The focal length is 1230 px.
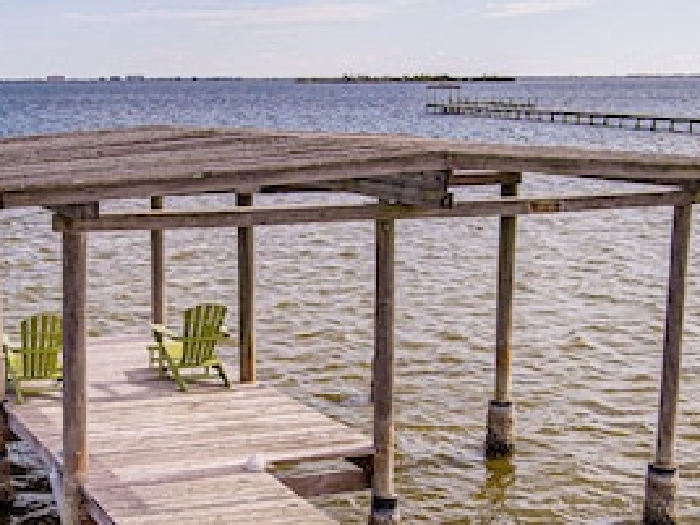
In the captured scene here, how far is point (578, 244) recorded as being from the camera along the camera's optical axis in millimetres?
31458

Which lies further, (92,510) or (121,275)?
(121,275)

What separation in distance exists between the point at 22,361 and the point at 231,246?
63.2 ft

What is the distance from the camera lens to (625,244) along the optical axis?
31720 mm

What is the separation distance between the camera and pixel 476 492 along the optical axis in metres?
12.9

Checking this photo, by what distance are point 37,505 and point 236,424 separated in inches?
95.5

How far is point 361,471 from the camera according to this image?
10.6 metres

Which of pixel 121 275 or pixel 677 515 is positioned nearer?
pixel 677 515

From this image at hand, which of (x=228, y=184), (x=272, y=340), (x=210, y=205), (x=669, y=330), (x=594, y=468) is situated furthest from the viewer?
(x=210, y=205)

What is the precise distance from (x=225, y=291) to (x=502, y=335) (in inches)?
466

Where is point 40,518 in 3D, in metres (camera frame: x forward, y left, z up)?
(11.72, 3.04, -2.52)

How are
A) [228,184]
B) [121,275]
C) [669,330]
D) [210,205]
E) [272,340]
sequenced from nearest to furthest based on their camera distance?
[228,184] → [669,330] → [272,340] → [121,275] → [210,205]

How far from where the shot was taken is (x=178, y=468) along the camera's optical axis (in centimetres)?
1008

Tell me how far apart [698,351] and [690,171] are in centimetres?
908

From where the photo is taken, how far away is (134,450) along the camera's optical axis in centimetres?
1052

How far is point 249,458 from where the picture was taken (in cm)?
1023

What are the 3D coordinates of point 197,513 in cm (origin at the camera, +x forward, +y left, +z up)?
(914, 115, -190)

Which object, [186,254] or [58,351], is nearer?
[58,351]

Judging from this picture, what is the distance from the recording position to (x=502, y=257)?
13.5 meters

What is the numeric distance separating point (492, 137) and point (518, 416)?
6102cm

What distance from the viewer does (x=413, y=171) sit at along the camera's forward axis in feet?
30.2

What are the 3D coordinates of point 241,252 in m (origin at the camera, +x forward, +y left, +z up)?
(13.10, 1.16, 0.11)

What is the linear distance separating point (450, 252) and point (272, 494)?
20635mm
